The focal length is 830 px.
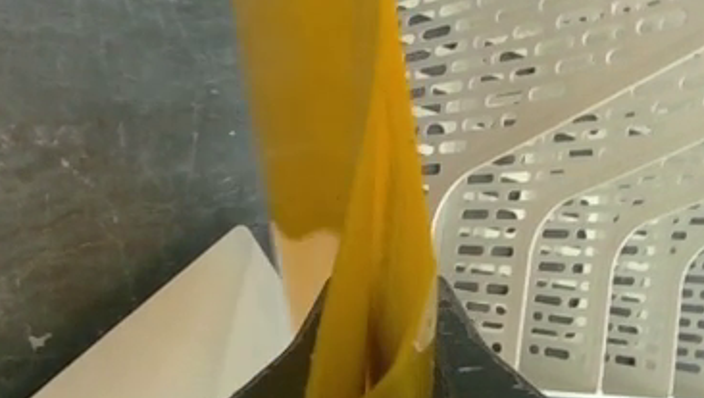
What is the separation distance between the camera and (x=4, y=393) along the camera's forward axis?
1.390 feet

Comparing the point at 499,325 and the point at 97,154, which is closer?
the point at 97,154

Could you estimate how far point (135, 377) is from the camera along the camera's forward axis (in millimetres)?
416

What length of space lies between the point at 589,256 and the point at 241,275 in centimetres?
25.7

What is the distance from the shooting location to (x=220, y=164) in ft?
1.608

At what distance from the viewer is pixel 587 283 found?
1.898 ft

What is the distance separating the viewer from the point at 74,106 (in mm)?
445

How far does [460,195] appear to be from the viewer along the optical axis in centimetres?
56.9

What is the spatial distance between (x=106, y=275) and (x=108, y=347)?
55mm

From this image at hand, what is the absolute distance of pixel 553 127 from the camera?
1.316ft

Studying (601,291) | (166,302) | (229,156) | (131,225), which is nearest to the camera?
(166,302)

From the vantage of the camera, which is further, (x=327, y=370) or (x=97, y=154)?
(x=97, y=154)

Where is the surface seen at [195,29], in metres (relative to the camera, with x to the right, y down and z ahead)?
(-0.089, -0.097, 0.483)

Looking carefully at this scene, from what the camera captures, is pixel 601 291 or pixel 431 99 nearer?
pixel 431 99

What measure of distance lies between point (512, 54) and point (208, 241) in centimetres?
20.1

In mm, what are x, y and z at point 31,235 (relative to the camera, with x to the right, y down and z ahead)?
(-162, 19, 432)

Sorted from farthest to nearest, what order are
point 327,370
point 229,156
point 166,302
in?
point 229,156 → point 166,302 → point 327,370

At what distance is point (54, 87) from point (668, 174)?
1.235ft

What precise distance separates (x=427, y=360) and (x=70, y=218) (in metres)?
0.375

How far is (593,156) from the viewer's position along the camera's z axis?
48.2 cm

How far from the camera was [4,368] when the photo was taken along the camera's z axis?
42.4 cm

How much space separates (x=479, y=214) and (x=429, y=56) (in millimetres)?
118

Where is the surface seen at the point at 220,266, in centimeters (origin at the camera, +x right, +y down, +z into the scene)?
(-7.0, 3.6, 45.1)
